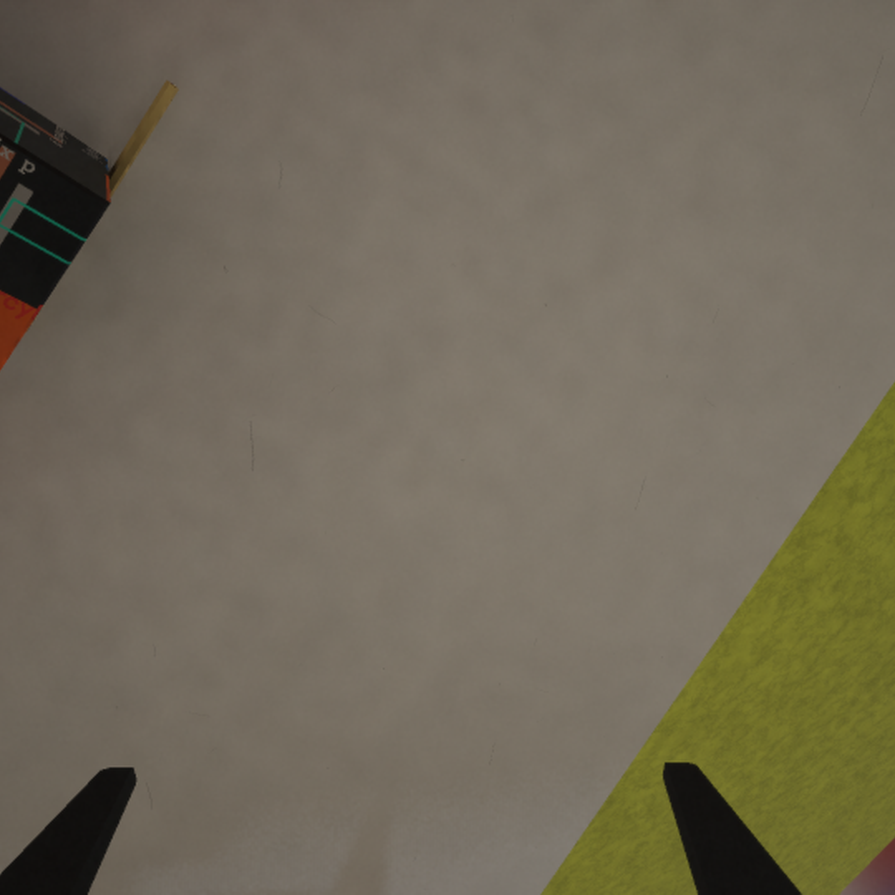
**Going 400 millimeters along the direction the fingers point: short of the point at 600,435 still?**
no

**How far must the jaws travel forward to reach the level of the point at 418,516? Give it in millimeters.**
roughly 148 millimeters

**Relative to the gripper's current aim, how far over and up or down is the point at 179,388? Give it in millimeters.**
left: 72 millimeters; up: 35 millimeters

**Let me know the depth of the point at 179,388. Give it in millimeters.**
roughly 218 millimeters

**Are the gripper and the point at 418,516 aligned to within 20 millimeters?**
no

